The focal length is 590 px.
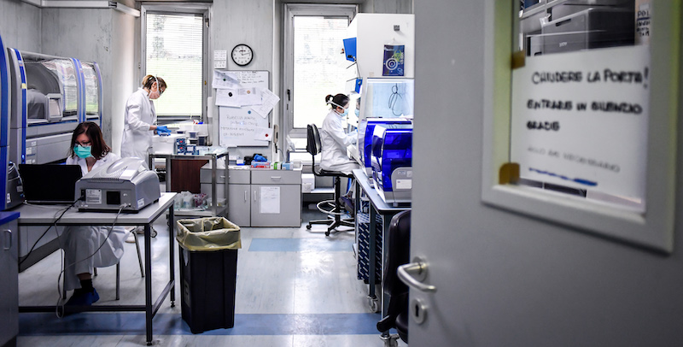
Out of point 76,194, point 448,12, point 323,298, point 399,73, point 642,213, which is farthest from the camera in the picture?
point 399,73

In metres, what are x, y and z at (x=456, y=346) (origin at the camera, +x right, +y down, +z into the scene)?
(0.20, 0.30, 1.03)

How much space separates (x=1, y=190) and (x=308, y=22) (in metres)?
4.54

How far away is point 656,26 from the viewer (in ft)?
2.04

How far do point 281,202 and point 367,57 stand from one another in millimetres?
1884

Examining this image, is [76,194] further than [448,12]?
Yes

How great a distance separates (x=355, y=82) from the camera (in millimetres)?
4824

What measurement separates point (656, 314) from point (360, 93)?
3.96 m

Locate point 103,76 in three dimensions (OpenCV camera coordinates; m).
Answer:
(-2.52, -1.03, 6.21)

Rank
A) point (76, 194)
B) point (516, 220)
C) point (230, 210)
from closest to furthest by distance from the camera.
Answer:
point (516, 220) < point (76, 194) < point (230, 210)

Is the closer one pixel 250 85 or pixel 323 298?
pixel 323 298

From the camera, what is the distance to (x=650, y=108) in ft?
2.06

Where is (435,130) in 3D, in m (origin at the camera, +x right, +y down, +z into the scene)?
(0.17, -0.08, 1.09)

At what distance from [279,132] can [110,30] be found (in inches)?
84.2

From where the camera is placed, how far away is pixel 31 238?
166 inches

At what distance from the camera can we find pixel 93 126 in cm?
383

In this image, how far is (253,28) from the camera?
6199mm

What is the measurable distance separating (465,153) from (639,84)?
1.11ft

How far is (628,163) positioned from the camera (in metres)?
0.67

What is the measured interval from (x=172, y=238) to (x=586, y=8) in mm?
2618

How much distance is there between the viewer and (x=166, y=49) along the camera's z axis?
6.77 meters

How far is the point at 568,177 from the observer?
0.76 m

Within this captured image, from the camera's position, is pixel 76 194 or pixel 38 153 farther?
pixel 38 153
